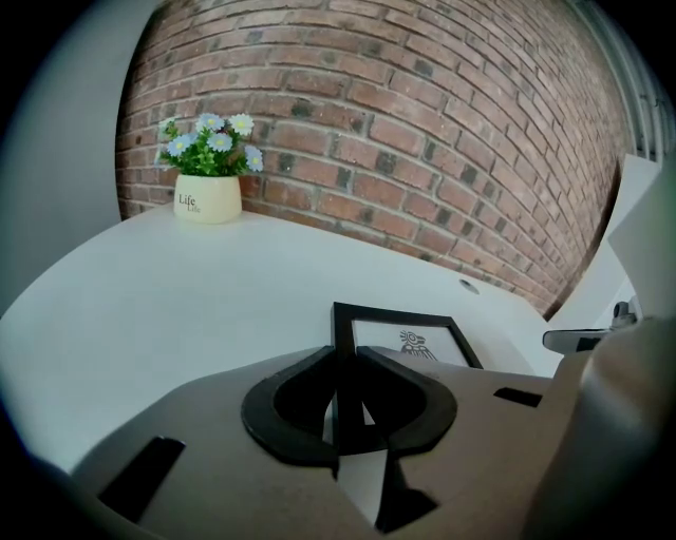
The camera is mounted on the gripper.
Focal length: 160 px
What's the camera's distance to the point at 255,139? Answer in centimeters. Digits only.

24.7

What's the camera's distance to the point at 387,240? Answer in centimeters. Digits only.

36.7

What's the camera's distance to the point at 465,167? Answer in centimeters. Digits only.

26.4

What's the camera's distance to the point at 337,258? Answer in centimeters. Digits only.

24.8

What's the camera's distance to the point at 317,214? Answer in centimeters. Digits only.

33.6

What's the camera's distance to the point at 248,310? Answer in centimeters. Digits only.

12.8

